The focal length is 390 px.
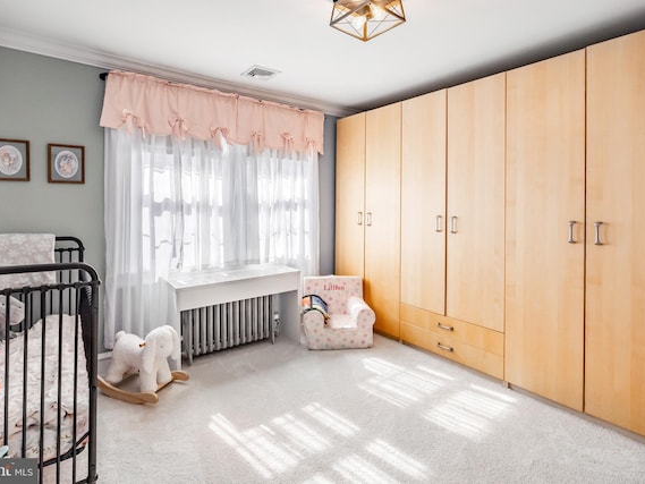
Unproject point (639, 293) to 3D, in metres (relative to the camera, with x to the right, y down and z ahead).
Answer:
(1.89, 0.30, 2.33)

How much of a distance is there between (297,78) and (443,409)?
298 cm

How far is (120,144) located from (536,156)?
10.4ft

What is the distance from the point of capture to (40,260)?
8.82 feet

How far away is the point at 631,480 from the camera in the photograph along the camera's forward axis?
2.02 m

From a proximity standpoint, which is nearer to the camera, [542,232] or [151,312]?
[542,232]

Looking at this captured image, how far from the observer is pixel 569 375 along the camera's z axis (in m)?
2.66

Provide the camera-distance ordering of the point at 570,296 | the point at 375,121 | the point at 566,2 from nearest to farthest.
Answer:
the point at 566,2, the point at 570,296, the point at 375,121

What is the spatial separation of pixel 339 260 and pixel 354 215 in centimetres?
58

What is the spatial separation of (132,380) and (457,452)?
8.01 feet

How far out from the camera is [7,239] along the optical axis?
2.61 m

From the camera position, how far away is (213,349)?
3.68 meters

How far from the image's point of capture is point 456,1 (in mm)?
2234

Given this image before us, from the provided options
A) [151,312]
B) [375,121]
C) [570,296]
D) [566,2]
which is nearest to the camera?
[566,2]

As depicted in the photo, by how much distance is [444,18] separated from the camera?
7.99 ft

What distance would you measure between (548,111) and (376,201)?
1786 millimetres

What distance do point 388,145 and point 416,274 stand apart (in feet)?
4.35

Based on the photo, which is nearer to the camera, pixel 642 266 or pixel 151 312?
pixel 642 266

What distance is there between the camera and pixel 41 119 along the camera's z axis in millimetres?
2821

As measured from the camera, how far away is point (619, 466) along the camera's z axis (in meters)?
2.13

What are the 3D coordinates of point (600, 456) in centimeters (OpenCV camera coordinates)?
(157, 121, 221)

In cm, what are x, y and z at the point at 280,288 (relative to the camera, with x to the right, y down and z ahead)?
(-42, 46, 387)

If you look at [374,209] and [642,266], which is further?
[374,209]
